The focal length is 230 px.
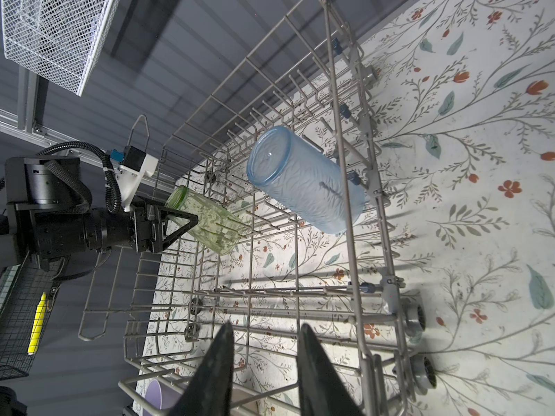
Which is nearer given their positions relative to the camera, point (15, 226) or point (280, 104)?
point (15, 226)

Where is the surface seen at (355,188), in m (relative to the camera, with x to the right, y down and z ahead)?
(0.097, -0.023, 0.296)

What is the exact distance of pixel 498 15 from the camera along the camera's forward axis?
0.976 ft

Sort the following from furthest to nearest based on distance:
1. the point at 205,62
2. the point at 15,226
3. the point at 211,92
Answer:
1. the point at 211,92
2. the point at 205,62
3. the point at 15,226

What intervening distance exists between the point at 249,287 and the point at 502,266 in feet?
1.19

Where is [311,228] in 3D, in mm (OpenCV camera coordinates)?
(58, 33, 408)

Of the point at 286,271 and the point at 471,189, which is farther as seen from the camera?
the point at 286,271

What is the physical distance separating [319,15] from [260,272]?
0.47 meters

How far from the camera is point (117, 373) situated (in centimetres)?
72.4

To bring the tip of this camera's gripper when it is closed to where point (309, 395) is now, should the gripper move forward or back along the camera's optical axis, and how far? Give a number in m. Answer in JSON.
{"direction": "back", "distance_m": 0.022}

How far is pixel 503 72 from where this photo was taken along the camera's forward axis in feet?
0.92

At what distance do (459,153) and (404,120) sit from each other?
0.09m

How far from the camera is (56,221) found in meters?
0.29

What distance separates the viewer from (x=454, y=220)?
10.81 inches

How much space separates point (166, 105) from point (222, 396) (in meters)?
0.71

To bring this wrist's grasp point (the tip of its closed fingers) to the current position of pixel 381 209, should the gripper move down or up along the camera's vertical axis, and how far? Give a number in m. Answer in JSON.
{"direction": "up", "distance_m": 0.047}

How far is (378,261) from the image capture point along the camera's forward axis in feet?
1.04

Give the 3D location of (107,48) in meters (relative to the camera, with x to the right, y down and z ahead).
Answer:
(-0.369, -0.325, 0.480)

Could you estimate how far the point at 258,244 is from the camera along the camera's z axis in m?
0.49

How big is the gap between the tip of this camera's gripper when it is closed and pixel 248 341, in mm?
387

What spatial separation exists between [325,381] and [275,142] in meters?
0.21

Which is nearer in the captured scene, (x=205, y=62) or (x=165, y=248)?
(x=165, y=248)

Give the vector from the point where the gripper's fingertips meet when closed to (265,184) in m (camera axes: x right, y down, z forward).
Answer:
(-0.007, -0.071, 0.145)

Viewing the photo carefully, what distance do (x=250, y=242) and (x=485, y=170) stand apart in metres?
0.39

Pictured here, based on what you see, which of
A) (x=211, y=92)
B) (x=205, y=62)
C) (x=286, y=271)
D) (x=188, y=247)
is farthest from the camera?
(x=188, y=247)

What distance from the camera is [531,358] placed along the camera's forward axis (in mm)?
213

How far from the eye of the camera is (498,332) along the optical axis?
0.752 ft
